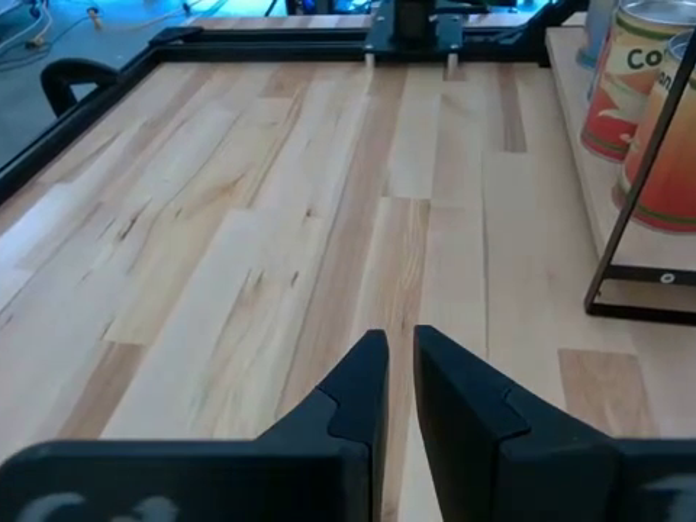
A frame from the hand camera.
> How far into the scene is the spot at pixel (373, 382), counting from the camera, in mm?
76 millimeters
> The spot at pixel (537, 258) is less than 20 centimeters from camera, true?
no
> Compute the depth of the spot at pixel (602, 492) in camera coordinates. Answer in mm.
38 millimeters
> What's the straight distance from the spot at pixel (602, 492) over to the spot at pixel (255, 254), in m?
0.347 meters
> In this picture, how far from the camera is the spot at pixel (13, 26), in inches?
132.1 inches
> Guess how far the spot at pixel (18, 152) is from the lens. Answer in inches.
19.0 inches
